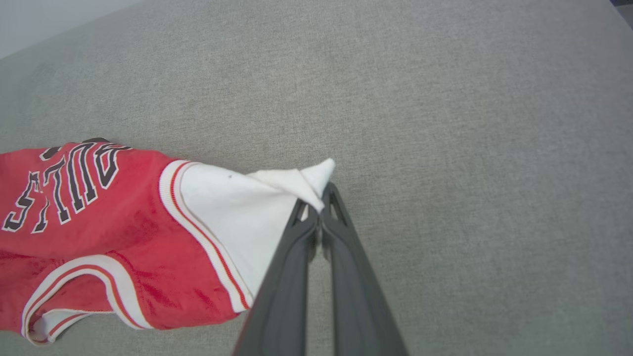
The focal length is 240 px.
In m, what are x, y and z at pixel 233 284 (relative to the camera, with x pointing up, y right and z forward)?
(-0.073, -0.054, 0.158)

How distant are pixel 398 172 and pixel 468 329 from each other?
0.113 metres

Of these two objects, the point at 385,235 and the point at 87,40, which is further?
the point at 87,40

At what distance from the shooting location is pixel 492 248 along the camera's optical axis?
160 mm

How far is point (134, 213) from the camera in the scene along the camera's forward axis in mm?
166

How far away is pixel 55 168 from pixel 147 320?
16.5 cm

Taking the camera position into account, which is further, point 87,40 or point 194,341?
point 87,40

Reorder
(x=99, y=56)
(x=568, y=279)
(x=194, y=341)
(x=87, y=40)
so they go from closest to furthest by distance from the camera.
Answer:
1. (x=568, y=279)
2. (x=194, y=341)
3. (x=99, y=56)
4. (x=87, y=40)

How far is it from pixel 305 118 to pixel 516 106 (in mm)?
170

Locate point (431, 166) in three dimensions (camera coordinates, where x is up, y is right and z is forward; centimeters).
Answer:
(0.6, 8.8, 18.2)

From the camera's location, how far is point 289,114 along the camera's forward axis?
0.702 ft

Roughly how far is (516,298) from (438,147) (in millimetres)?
113

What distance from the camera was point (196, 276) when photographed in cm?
16.6

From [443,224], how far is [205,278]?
0.560ft

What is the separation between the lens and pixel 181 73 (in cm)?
25.7

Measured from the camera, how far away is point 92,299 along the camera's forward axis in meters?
0.185

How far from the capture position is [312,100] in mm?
215

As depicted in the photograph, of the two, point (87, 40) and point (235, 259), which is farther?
point (87, 40)

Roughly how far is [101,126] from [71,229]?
12.1 cm

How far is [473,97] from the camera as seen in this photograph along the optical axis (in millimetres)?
194

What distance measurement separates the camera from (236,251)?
151mm

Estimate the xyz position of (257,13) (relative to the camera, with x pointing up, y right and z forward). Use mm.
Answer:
(183, -66, 271)

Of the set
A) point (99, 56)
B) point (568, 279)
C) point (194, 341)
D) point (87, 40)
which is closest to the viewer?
point (568, 279)
